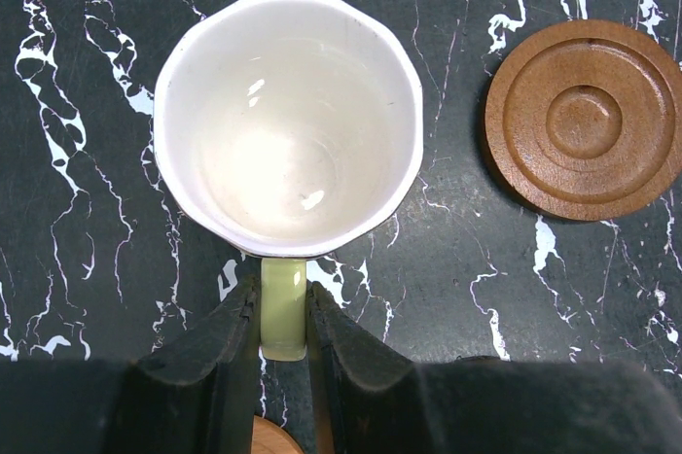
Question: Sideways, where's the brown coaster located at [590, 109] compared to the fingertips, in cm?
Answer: Just about 16.8 cm right.

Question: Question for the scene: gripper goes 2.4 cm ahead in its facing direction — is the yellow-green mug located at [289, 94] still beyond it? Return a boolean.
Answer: true

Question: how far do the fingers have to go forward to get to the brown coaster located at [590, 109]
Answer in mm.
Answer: About 119 mm along the axis.

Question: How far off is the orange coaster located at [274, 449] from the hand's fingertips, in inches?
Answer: About 5.0 in from the orange coaster located at [274, 449].

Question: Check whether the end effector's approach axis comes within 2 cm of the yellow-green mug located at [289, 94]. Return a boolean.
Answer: false

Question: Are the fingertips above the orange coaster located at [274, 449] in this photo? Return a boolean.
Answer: True.

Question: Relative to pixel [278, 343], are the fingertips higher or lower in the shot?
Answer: In the shot, the fingertips appear higher than pixel [278, 343].

